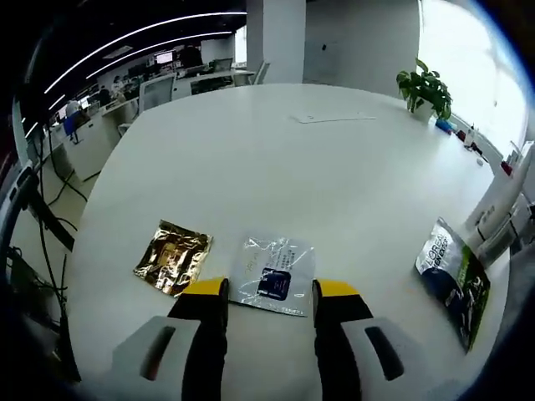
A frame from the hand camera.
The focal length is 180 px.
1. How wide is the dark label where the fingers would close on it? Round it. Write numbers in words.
Two centimetres.
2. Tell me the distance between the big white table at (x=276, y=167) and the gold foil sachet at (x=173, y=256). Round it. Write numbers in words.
Sixteen centimetres.
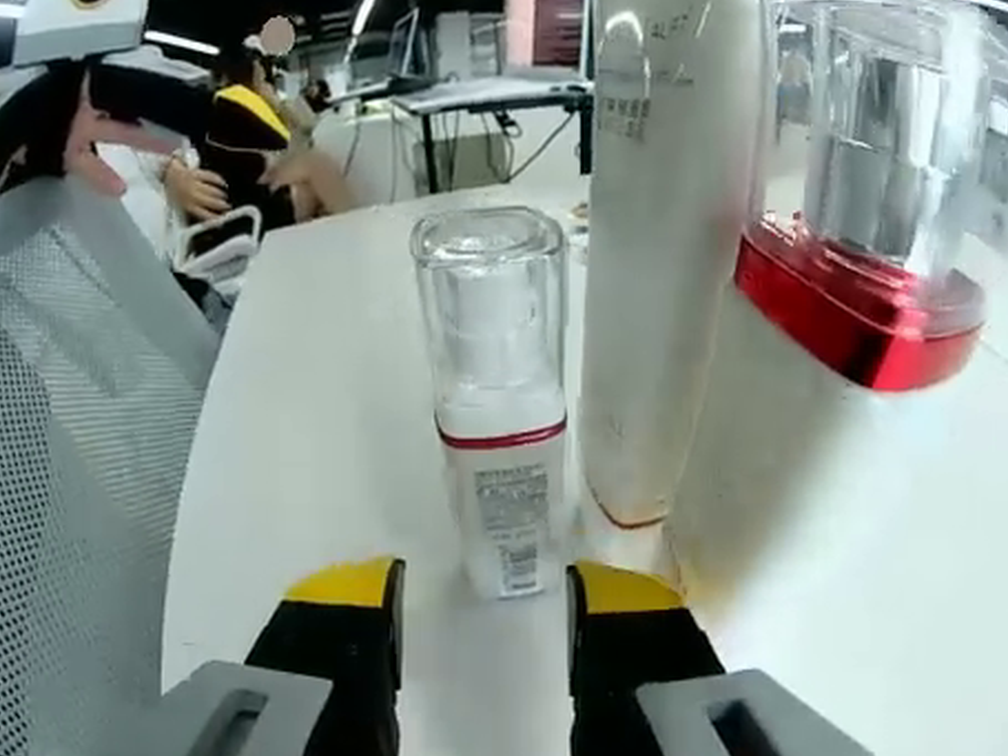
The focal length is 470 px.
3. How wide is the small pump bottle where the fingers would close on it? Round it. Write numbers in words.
Three centimetres.
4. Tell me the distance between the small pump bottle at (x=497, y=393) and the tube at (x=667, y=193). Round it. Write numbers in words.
Five centimetres.
